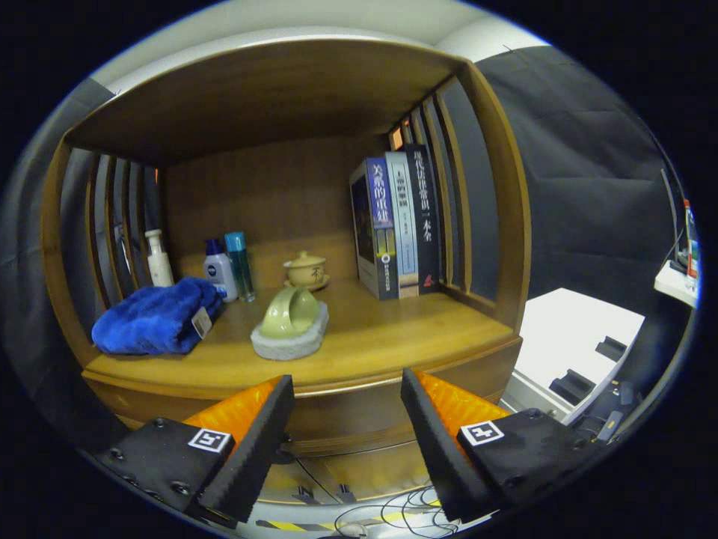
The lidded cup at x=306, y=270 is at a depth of 45.1 centimeters.
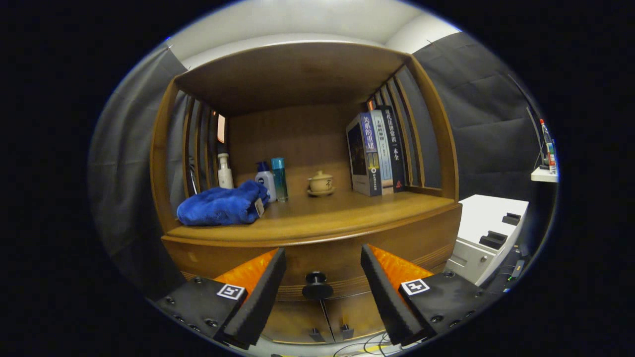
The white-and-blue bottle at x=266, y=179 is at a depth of 48.6 centimeters.
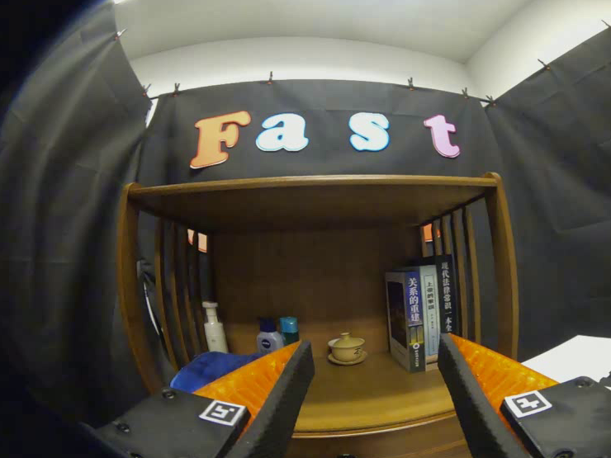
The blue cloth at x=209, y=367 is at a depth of 43.1 centimeters.
